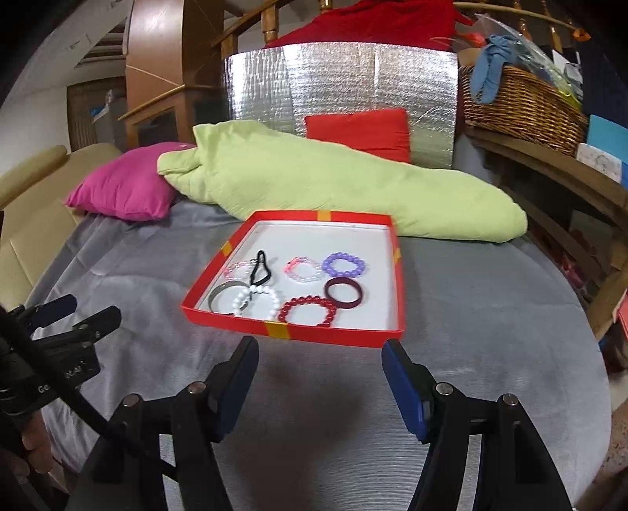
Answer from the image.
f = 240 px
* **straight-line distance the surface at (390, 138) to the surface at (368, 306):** 762 millimetres
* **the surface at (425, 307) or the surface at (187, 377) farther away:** The surface at (425, 307)
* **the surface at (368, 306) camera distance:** 282 millimetres
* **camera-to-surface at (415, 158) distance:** 834 millimetres
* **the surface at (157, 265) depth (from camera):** 388 millimetres
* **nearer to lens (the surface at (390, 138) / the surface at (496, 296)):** The surface at (496, 296)
